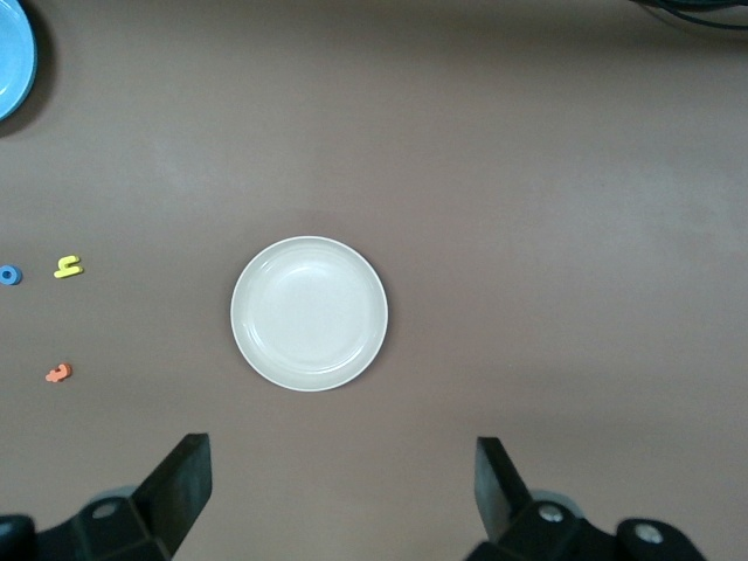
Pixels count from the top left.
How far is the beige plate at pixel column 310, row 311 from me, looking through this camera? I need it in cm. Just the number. 59.5
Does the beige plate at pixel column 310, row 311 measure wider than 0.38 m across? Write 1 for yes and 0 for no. 0
